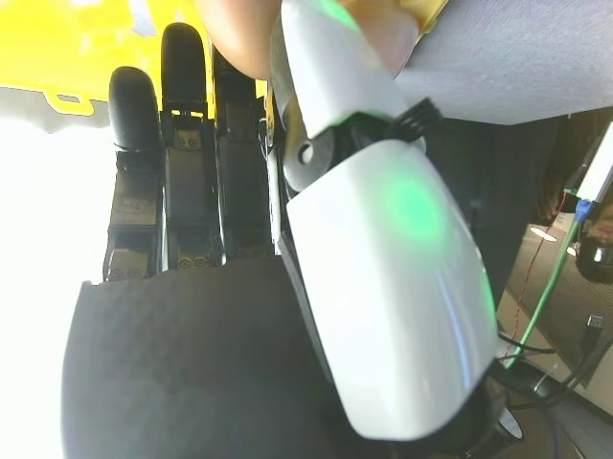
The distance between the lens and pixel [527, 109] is 416 millimeters.
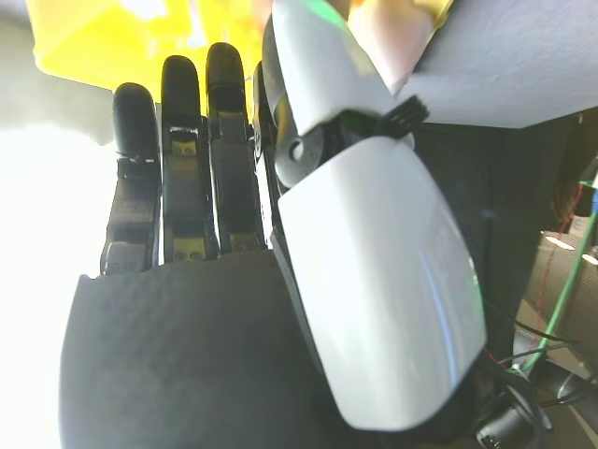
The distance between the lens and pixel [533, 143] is 761 millimeters.
